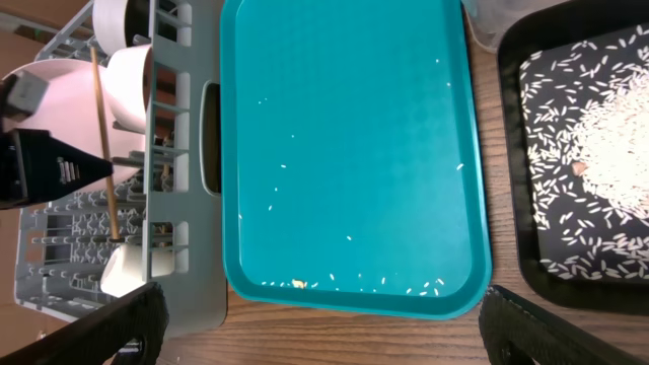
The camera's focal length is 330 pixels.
* **point (266, 233) vs the black tray at (553, 258) nearer camera:** The black tray at (553, 258)
* **range to point (567, 219):** 224 mm
* **deeper object, point (419, 301) vs point (331, 271):** Point (331, 271)
* **point (632, 115)/point (362, 260) closer to camera:** Point (632, 115)
* **depth at point (29, 231):** 634 mm
* **the black tray at (553, 258) distance from point (419, 301):** 103 mm
